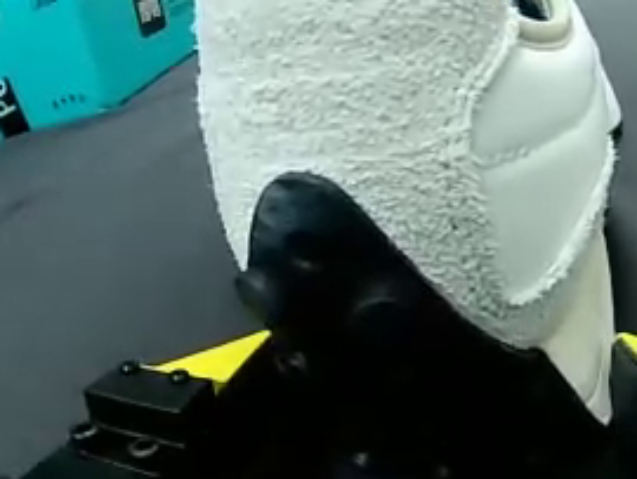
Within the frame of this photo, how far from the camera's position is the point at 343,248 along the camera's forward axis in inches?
2.86

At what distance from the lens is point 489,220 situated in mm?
69

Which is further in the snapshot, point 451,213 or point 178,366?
point 178,366

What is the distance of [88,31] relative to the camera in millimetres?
418

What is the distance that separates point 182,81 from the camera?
19.06 inches

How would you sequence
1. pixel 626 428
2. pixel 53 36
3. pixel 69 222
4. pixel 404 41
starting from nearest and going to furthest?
pixel 404 41, pixel 626 428, pixel 69 222, pixel 53 36

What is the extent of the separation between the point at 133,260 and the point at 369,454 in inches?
6.12

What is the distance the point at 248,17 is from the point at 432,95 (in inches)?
1.15

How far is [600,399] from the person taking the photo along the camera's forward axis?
0.095 meters

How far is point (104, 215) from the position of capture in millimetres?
263

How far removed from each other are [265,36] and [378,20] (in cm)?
1.7

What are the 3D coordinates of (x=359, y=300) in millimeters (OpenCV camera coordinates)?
(6, 9, 75)

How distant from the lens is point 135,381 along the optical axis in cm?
7.9

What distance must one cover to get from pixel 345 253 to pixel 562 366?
0.050m

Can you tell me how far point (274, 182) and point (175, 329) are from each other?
11.6 cm

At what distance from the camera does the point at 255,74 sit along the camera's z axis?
7.0 cm

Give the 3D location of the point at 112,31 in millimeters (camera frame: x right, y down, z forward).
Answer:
(-224, -196, 451)

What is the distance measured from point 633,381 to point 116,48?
51.5cm

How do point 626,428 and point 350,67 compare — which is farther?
point 626,428

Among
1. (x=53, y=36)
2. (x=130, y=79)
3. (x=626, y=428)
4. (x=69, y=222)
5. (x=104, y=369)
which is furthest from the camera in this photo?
(x=130, y=79)

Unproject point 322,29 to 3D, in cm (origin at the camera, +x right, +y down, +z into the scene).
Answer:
(0.0, -2.8, 6.4)

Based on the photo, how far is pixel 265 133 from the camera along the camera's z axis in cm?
7.2

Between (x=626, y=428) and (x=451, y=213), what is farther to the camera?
(x=626, y=428)
